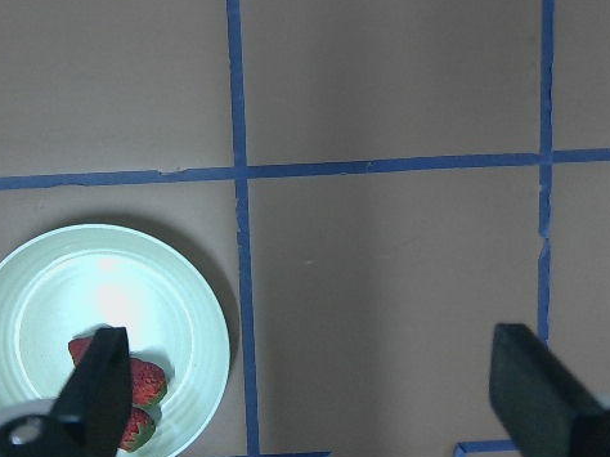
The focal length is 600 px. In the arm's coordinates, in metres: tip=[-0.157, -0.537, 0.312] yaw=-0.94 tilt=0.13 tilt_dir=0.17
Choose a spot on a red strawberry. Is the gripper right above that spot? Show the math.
Red strawberry: at (140, 428)
Where the gripper would land: (268, 207)
Gap right in the picture ≈ -0.100 m
Gap up in the picture ≈ -0.165 m
Picture right, in the arm's axes = (cos(yaw), sin(yaw)) = (cos(-0.94), sin(-0.94)) = (0.590, -0.808)
Picture up, in the arm's axes = (-sin(yaw), cos(yaw)) = (0.808, 0.590)
Move = gap right × picture right + gap up × picture up = -0.100 × (0.590, -0.808) + (-0.165) × (0.808, 0.590) = (-0.192, -0.017) m
Goal = tip + move = (-0.157, -0.537) + (-0.192, -0.017) = (-0.349, -0.554) m
Length of the move = √((-0.192)² + (-0.017)²) = 0.193 m
Lined up (within 0.02 m)? 0.193 ≥ 0.02, so no
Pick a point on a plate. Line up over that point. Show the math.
Plate: at (77, 279)
Where the gripper would land: (268, 207)
Gap right in the picture ≈ -0.147 m
Gap up in the picture ≈ -0.054 m
Picture right, in the arm's axes = (cos(yaw), sin(yaw)) = (cos(-0.94), sin(-0.94)) = (0.590, -0.808)
Picture up, in the arm's axes = (-sin(yaw), cos(yaw)) = (0.808, 0.590)
Move = gap right × picture right + gap up × picture up = -0.147 × (0.590, -0.808) + (-0.054) × (0.808, 0.590) = (-0.130, 0.087) m
Goal = tip + move = (-0.157, -0.537) + (-0.130, 0.087) = (-0.287, -0.450) m
Length of the move = √((-0.130)² + 0.087²) = 0.156 m
Already lined up (within 0.02 m)? 0.156 ≥ 0.02, so no
